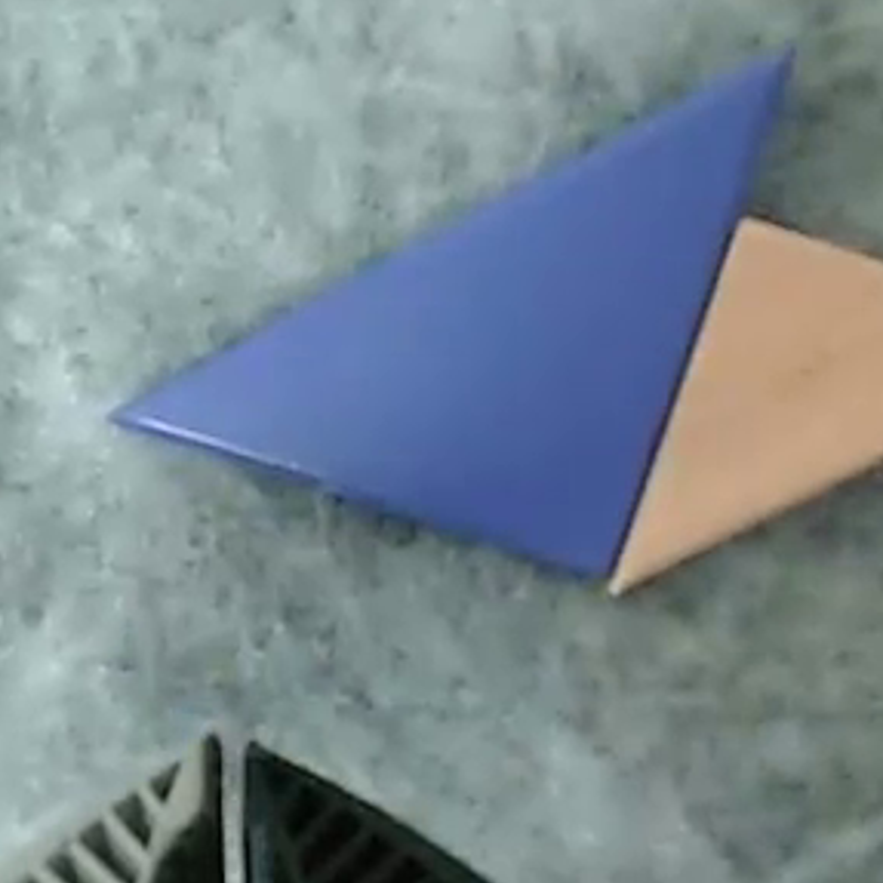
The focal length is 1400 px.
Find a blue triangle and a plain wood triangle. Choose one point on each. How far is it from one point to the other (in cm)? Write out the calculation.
Blue triangle: at (496, 346), depth: about 11.2 cm
Plain wood triangle: at (819, 376), depth: about 11.1 cm
Difference in the image plane: about 2.6 cm
Depth difference = 11.2 - 11.1 = 0.1 cm
Distance = sqrt(difference in the image plane^2 + depth difference^2) = sqrt(2.6^2 + 0.1^2) = 2.6 cm
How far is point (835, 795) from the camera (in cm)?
12.5
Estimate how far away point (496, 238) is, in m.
0.11
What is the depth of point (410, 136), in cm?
11.6
